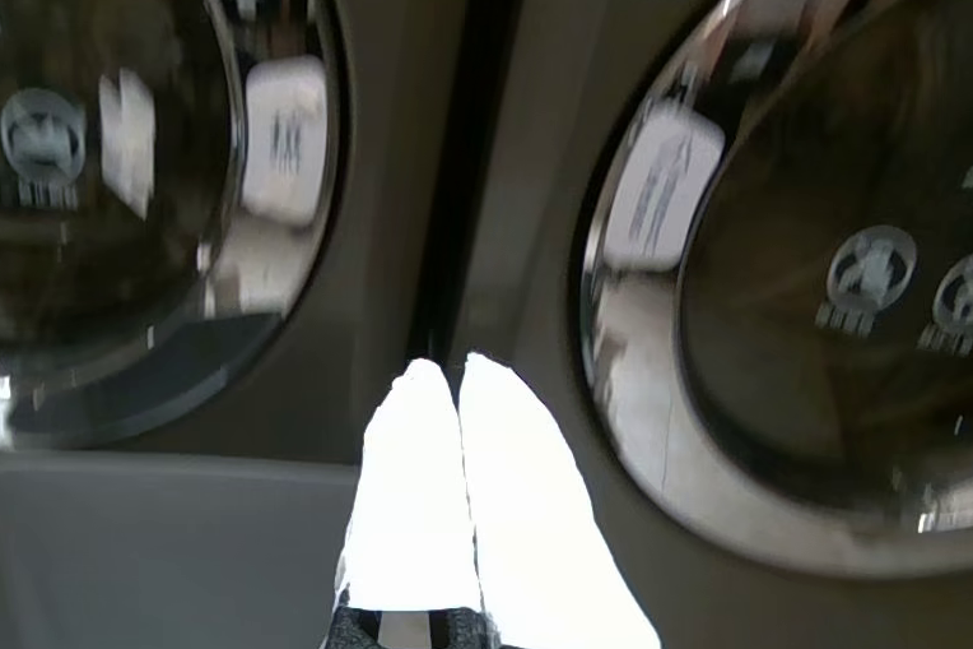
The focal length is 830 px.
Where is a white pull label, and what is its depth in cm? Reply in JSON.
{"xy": [674, 157], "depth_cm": 51.6}
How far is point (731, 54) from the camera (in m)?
0.481
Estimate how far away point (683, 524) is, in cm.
68.9
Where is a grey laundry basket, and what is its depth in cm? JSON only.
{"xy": [113, 626], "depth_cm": 80.9}
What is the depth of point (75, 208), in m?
0.584
